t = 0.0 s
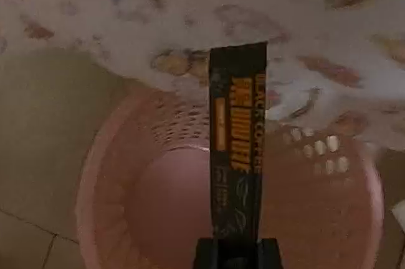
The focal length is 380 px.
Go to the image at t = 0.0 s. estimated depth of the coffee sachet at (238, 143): 11.7 centimetres
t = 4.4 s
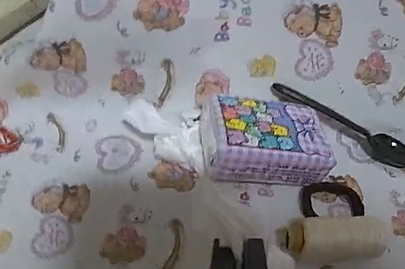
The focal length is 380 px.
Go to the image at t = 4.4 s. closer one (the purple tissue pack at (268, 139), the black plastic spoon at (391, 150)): The purple tissue pack
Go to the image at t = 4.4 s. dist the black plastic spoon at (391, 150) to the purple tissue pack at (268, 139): 10.5 centimetres
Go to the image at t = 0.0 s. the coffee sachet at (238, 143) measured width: 1.7 centimetres
